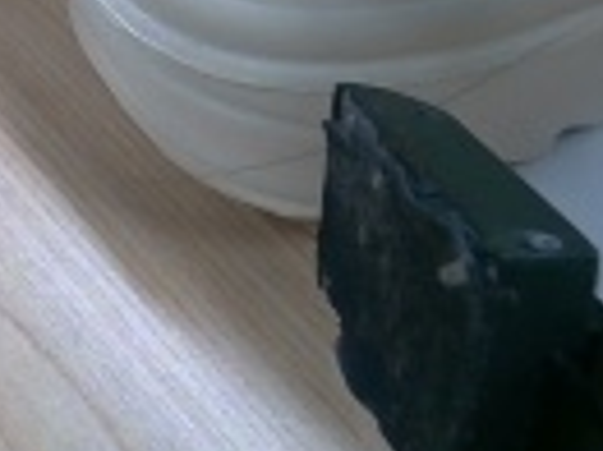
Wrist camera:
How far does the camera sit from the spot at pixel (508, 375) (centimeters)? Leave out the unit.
8.2
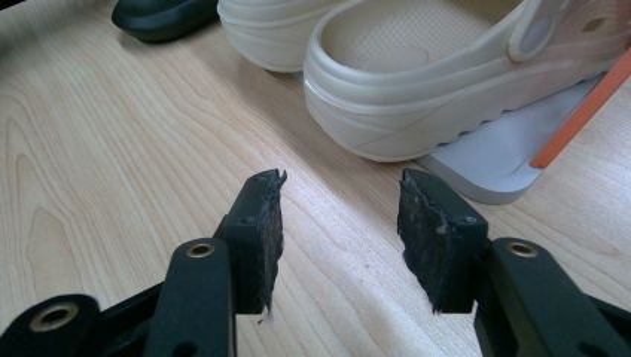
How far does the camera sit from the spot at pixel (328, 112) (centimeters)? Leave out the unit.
16.1
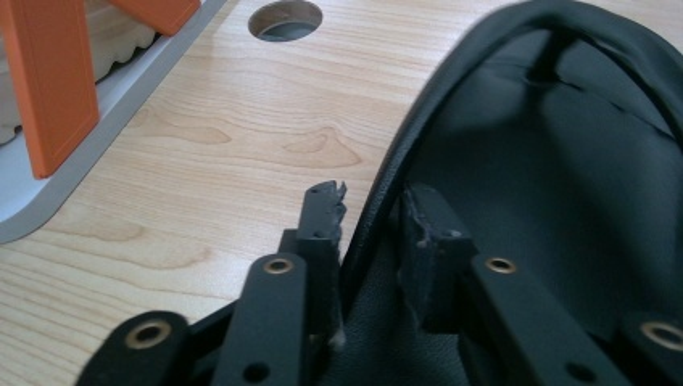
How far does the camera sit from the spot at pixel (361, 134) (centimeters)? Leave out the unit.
17.3
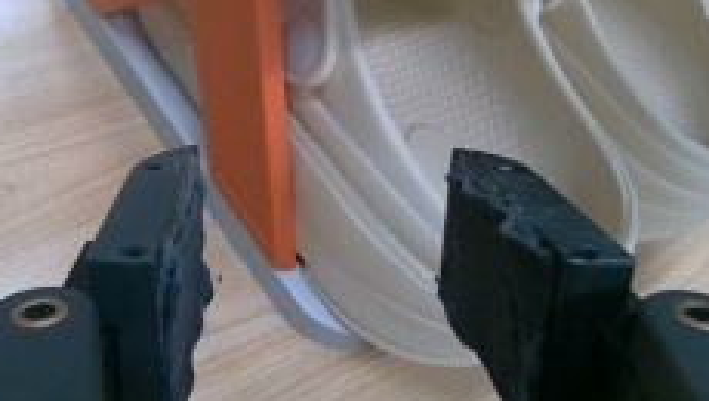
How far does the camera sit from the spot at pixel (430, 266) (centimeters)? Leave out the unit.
17.0
